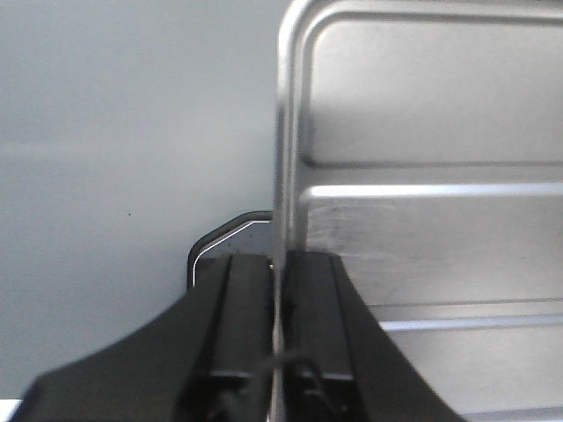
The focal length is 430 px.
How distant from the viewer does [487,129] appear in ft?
0.446

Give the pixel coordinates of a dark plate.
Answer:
(211,233)

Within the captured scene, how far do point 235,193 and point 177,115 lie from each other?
217mm

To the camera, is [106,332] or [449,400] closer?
[449,400]

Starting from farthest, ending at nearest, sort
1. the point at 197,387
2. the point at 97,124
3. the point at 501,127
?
1. the point at 97,124
2. the point at 501,127
3. the point at 197,387

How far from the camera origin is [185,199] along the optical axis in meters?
0.935

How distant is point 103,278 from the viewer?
3.086 feet

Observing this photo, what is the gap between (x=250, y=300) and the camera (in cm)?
9.6

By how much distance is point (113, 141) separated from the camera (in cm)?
90.0

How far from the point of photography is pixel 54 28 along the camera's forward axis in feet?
3.343

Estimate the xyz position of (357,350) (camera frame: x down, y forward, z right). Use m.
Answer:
(0.028, 0.077, 0.015)

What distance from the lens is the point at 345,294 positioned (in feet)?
0.321

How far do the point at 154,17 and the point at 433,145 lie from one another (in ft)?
3.275

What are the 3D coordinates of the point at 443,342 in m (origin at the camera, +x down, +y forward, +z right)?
(0.052, 0.152, 0.059)

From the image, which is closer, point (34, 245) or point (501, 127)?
point (501, 127)

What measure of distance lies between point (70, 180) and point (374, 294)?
864mm

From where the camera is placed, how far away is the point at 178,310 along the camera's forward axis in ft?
0.281

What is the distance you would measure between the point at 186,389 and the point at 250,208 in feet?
3.043
